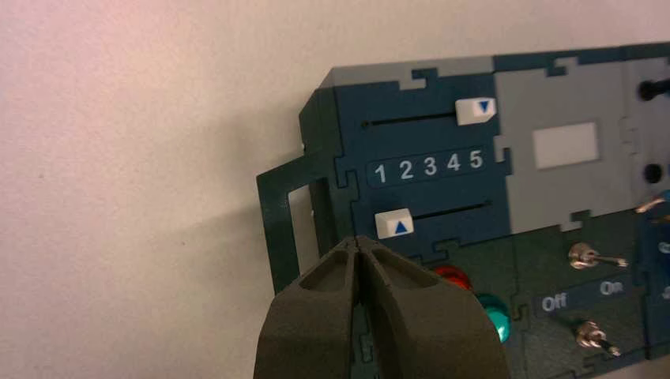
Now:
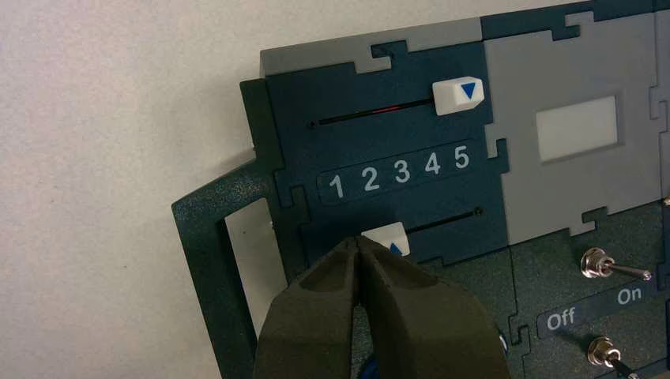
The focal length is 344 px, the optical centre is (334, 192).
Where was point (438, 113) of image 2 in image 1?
[459, 123]
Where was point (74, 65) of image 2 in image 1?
[164, 73]
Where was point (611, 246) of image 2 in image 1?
[594, 243]
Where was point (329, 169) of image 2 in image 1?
[376, 159]
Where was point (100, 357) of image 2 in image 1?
[153, 322]
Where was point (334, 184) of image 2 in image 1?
[379, 171]
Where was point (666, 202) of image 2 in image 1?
[637, 210]
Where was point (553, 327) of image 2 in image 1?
[548, 308]
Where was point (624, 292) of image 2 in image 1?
[606, 284]
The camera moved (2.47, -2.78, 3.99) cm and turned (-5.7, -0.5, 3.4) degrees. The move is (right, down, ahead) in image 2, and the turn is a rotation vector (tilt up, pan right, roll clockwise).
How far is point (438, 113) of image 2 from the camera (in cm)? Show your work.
Match in image 1: (459, 123)
Lens distortion: small
With the camera's turn undone = (459, 123) rotated by (5.7, 0.5, -3.4) degrees = (460, 79)
Shift in y = 79 - 113 = -34 px
Pixels from centre = 79 - 192 = -113 px
Depth = (focal length × move down - pixels from centre × move ahead) / shift = (344 × (-2.78) - (-113) × 3.99) / (-34) = (-956.32 - (-450.87)) / (-34) = -505.45 / (-34) = 14.9 cm
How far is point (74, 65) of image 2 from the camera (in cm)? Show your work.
Match in image 1: (164, 73)
Lens distortion: small
With the camera's turn undone = (164, 73) rotated by (5.7, 0.5, -3.4) degrees = (153, 45)
Shift in x = 153 - 74 = 79 px
Pixels from centre = 153 - 334 = -181 px
Depth = (focal length × move right - pixels from centre × move ahead) / shift = (344 × 2.47 - (-181) × 3.99) / 79 = (849.68 - (-722.19)) / 79 = 1571.87 / 79 = 19.9 cm
